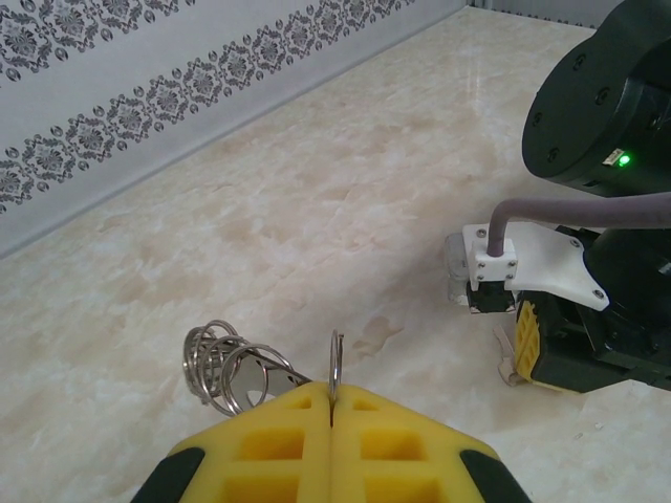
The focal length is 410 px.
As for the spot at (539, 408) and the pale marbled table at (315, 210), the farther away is the pale marbled table at (315, 210).
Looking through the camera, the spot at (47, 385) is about 0.390 m away.
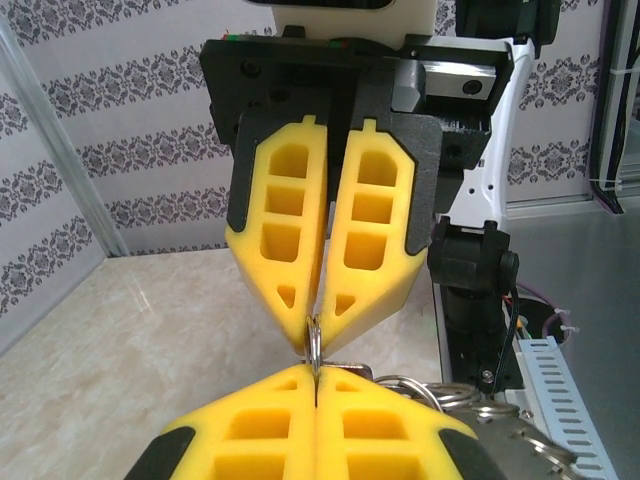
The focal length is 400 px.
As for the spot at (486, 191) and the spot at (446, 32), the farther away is the spot at (446, 32).
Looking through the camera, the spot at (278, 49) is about 0.123 m away.
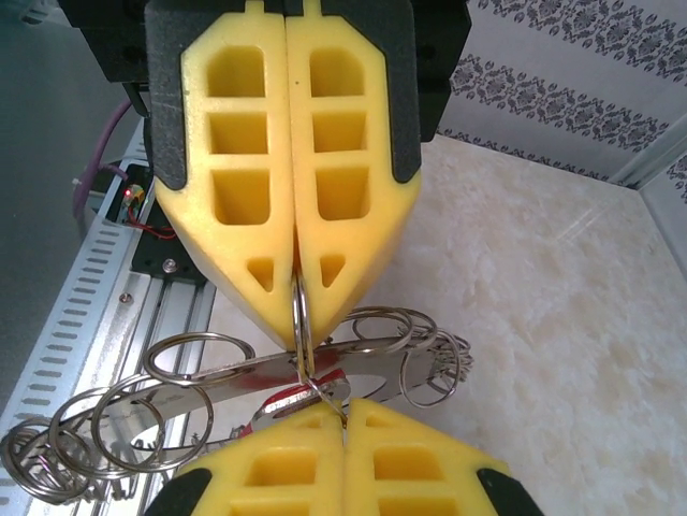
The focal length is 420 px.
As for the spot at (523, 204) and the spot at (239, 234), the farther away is the spot at (523, 204).
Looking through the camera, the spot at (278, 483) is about 0.073 m away.
